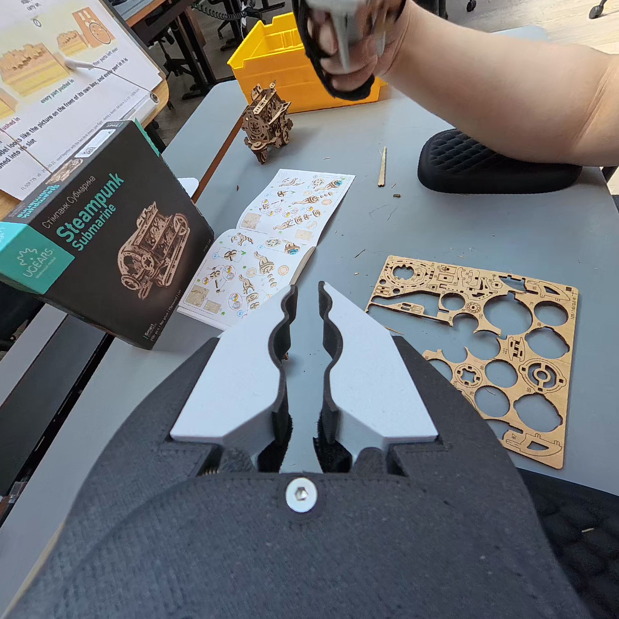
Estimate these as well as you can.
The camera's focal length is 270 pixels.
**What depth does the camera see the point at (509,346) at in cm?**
approximately 24.3 centimetres

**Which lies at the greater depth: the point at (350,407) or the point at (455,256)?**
the point at (455,256)

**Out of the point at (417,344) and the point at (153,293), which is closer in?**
the point at (417,344)

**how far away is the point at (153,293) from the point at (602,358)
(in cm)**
approximately 45.6 centimetres

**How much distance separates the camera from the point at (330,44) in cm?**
approximately 19.6 centimetres

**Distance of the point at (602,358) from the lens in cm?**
approximately 22.7 centimetres

